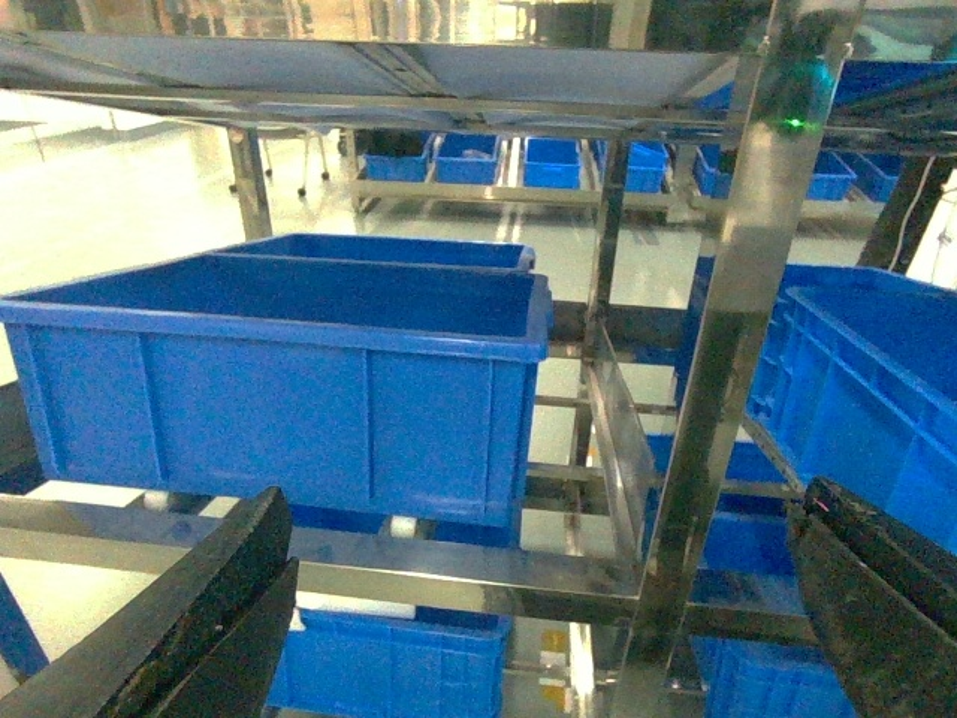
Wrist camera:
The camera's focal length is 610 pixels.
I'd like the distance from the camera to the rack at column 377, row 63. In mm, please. 391 millimeters.
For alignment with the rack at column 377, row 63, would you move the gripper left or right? Left.
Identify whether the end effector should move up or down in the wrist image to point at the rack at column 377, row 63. Up.
